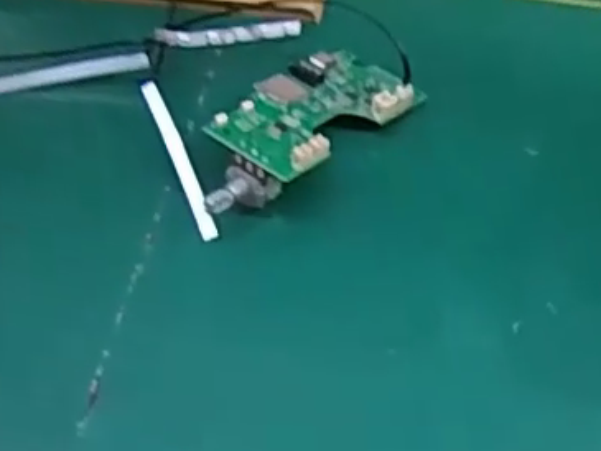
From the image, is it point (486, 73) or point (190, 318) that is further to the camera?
point (486, 73)

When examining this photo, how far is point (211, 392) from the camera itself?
296mm

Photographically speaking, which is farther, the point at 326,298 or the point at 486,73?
the point at 486,73

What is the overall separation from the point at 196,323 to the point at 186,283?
15 mm

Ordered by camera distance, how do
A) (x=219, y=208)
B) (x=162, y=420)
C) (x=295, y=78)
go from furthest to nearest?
1. (x=295, y=78)
2. (x=219, y=208)
3. (x=162, y=420)

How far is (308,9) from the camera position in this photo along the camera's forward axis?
392 mm

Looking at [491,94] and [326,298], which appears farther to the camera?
[491,94]

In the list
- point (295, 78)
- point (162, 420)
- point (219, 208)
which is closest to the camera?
point (162, 420)

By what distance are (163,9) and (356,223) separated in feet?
0.407

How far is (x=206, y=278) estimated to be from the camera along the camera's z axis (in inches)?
12.59

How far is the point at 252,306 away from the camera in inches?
12.45

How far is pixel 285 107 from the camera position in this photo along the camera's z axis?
1.125 ft

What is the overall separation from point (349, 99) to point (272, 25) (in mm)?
52

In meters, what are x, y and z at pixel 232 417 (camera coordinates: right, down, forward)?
(-0.020, 0.058, 0.293)

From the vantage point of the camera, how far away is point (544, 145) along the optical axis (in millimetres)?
354

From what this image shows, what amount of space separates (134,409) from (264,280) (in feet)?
0.201

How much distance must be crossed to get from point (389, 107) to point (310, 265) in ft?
0.224

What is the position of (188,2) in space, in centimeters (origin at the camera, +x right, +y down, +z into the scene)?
(-4.5, -9.0, 39.2)

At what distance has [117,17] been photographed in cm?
39.3

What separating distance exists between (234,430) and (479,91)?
162 mm

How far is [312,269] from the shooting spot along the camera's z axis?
326 millimetres

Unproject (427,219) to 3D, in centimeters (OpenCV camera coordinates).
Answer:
(4.4, -0.2, 33.7)

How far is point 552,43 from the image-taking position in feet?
1.233
